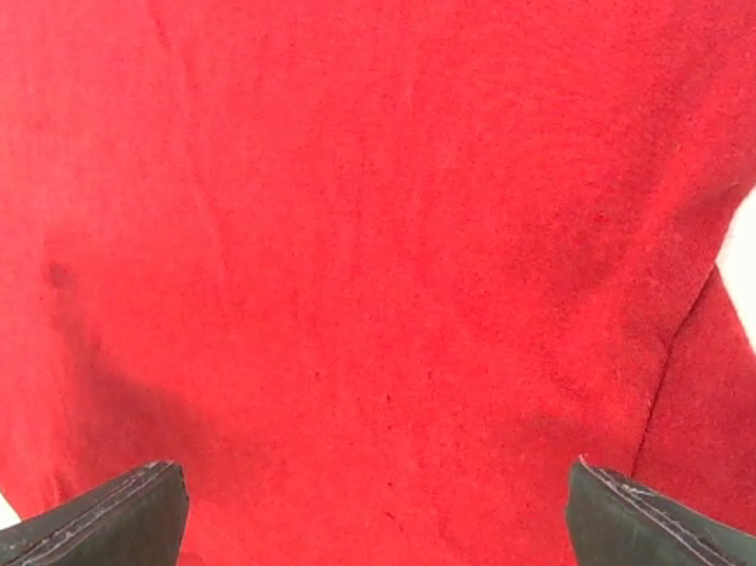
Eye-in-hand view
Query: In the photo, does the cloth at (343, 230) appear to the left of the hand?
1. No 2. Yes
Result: 2.
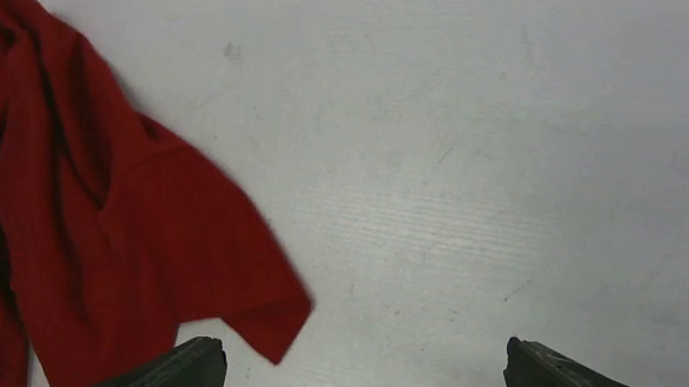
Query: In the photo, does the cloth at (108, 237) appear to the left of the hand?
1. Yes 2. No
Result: 1.
